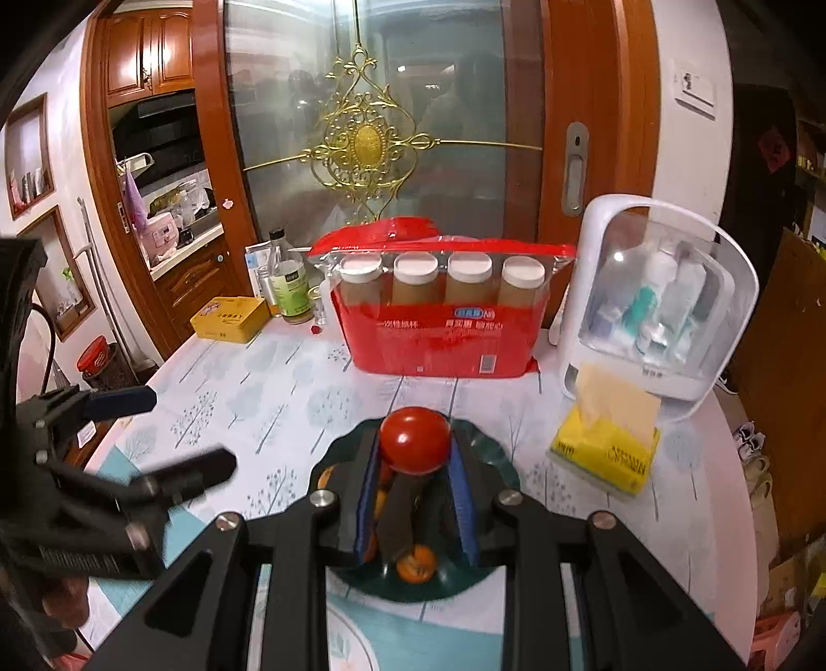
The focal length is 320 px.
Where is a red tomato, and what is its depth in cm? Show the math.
Location: (414, 436)
Edges: (379, 441), (450, 441)
Size in the image = 450 - 379 = 71 px
True size: about 2.6 cm
Depth = focal length * true size / size in the image = 320 * 2.6 / 71 = 11.7 cm
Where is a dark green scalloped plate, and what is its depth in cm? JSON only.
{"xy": [377, 578], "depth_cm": 25.7}
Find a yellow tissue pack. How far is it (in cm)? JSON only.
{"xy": [609, 434], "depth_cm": 30.5}
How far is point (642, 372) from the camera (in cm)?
32.1
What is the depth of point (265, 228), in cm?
62.0
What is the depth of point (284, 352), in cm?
55.1
